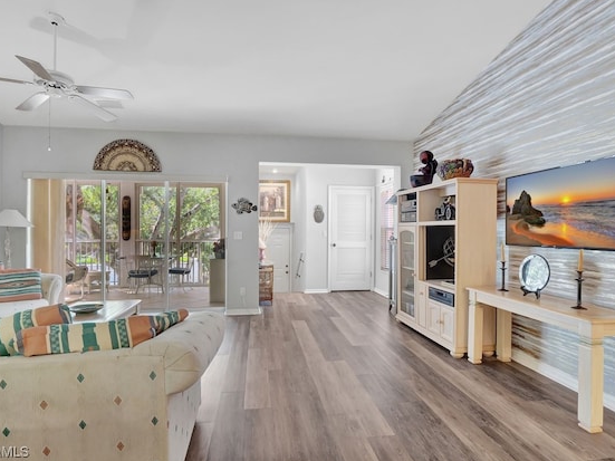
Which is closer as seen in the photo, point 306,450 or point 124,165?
point 306,450

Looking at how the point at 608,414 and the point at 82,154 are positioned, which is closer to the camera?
the point at 608,414

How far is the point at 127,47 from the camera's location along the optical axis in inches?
130

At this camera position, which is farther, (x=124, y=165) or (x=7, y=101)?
(x=124, y=165)

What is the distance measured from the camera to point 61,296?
503cm

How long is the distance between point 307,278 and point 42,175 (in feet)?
14.9

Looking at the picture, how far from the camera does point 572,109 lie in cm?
291

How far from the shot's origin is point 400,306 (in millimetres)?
4951

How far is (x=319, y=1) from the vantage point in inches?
113

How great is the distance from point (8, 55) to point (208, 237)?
116 inches

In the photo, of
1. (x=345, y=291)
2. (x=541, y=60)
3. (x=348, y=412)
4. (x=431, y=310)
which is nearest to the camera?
(x=348, y=412)

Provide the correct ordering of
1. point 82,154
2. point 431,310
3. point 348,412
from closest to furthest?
point 348,412
point 431,310
point 82,154

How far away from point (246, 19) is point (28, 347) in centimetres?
278

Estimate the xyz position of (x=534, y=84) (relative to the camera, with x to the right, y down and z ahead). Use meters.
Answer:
(2.05, -1.32, 3.29)

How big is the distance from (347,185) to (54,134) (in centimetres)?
485

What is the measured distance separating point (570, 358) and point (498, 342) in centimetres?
69

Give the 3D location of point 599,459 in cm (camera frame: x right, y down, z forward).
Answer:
(160, 125, 200)

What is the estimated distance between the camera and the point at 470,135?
4245 millimetres

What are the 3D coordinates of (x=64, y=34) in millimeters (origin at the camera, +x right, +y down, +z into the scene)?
(-2066, -1668, 3105)

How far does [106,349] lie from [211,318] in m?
0.58

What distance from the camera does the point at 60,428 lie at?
155cm

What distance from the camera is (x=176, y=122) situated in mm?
4974

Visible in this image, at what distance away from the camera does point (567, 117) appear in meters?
2.94
